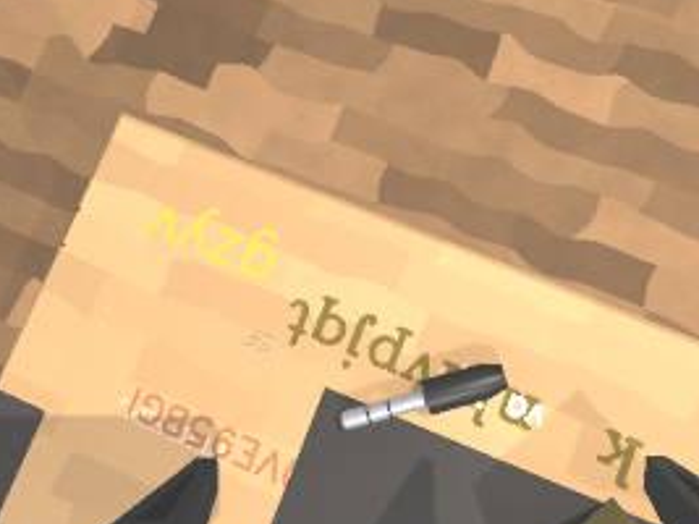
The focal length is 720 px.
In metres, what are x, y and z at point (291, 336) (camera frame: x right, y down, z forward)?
(-0.020, 0.026, 0.263)

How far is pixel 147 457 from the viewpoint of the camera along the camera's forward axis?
0.268m

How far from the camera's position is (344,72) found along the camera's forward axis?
40.07 inches

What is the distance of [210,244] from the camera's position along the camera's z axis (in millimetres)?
271

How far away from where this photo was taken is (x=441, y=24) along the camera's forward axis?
3.281ft

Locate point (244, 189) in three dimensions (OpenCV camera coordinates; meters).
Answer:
(-0.039, -0.027, 0.271)

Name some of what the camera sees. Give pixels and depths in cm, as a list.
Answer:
- plug [435,396]: 24.0 cm

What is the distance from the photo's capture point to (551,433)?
0.802ft

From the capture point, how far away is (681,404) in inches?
9.36

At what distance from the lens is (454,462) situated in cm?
24.9

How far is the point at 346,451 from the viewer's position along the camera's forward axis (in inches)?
10.06

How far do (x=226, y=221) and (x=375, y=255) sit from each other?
5.7 cm
